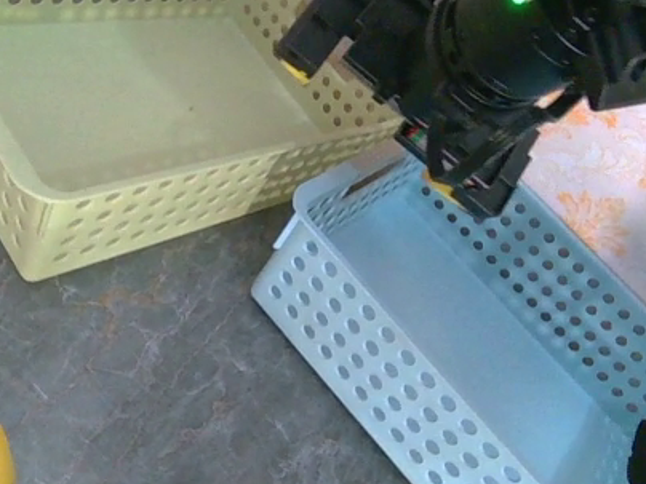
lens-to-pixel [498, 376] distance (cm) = 45.0
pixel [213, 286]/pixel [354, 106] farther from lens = pixel [354, 106]
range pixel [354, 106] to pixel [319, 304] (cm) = 19.8
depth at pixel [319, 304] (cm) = 34.6
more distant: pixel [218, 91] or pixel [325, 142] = pixel [218, 91]
